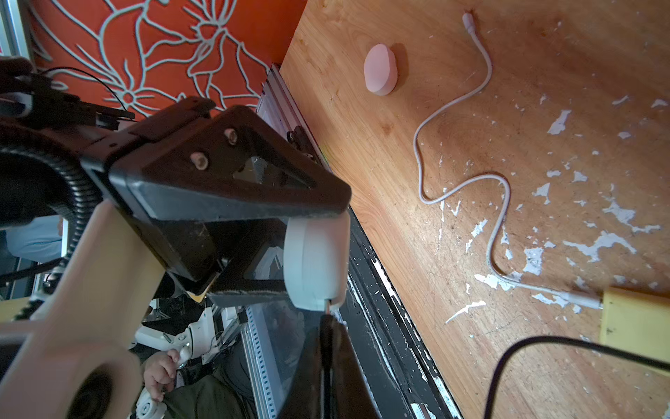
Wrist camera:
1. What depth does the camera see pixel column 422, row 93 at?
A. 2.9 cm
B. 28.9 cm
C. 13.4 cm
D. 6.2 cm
B
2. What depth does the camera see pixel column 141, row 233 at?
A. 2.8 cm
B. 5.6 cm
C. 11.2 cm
C
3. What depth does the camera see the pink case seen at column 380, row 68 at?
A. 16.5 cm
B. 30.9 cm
B
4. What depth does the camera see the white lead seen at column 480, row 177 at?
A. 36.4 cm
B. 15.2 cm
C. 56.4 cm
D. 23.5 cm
D
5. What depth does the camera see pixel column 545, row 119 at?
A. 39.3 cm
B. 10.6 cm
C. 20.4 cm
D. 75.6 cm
C
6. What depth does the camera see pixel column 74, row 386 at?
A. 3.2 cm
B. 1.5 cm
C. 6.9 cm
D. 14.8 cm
C
